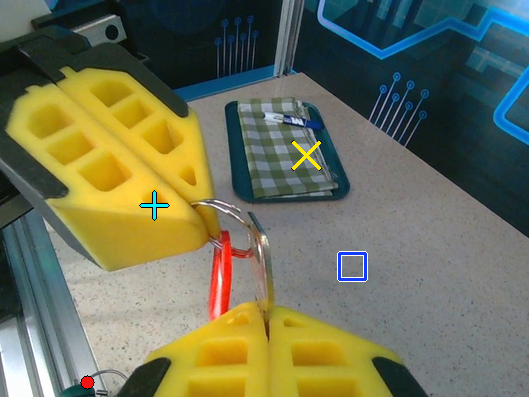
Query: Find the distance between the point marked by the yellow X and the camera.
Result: 66.3 centimeters.
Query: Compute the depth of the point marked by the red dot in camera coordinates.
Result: 36.7 centimeters.
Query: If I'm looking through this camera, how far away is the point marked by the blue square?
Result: 51.1 centimeters.
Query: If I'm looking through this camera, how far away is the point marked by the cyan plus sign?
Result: 8.8 centimeters.
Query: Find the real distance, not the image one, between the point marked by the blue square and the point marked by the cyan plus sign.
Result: 46.6 centimeters.
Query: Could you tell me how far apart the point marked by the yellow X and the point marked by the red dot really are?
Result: 51.3 centimeters.
